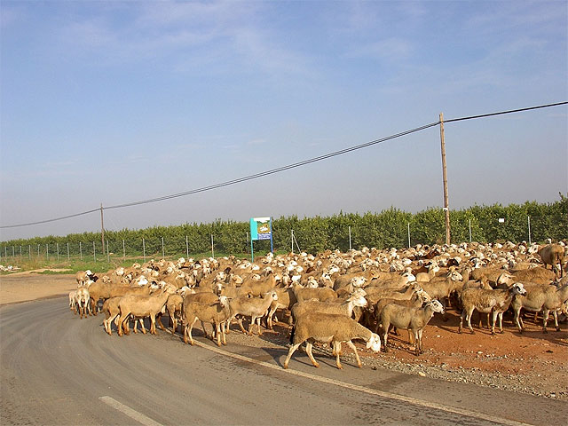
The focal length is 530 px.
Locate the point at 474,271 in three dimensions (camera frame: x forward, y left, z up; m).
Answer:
(16.73, -6.00, -1.83)

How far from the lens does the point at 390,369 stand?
408 inches

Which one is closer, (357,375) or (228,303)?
(357,375)

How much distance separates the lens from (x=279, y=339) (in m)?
14.0

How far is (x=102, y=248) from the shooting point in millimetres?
69688

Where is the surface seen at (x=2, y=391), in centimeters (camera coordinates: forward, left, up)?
(989, 525, -333)

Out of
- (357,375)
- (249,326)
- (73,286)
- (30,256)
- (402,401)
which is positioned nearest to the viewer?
(402,401)

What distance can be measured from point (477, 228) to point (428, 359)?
33954 mm

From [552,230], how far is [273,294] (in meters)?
31.6

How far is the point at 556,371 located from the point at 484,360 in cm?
143

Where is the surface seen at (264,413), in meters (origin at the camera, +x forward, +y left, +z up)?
(8.00, 0.29, -3.01)

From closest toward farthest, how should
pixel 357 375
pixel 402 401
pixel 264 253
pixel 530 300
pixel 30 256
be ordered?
1. pixel 402 401
2. pixel 357 375
3. pixel 530 300
4. pixel 264 253
5. pixel 30 256

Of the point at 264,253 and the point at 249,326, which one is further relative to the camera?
the point at 264,253

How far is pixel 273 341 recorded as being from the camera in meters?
13.8

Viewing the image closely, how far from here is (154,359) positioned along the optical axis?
476 inches

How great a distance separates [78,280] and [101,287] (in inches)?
255

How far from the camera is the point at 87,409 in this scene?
8.59 metres

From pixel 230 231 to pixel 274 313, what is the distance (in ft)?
140

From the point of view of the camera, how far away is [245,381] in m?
9.91

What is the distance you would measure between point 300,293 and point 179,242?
1920 inches

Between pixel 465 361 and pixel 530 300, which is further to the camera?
pixel 530 300

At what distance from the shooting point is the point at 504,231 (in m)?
42.5

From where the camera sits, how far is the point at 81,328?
17.0 metres
